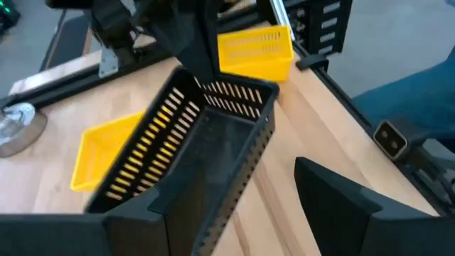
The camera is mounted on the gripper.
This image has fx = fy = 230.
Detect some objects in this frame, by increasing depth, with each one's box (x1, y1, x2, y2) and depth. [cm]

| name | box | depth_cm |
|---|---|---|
| yellow plastic basket | [70, 112, 144, 191] | 39.8 |
| yellow plastic basket | [218, 26, 294, 82] | 49.6 |
| round metal object | [0, 103, 47, 158] | 49.7 |

